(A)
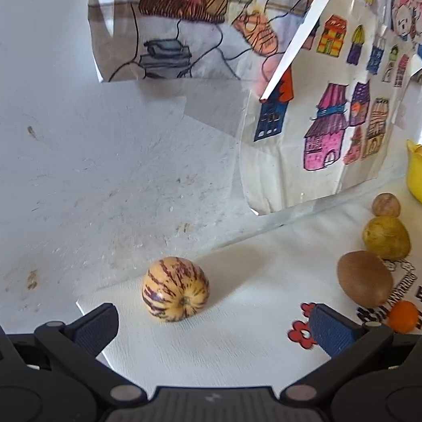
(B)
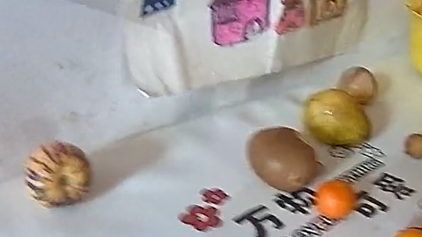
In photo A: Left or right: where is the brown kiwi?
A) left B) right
B)
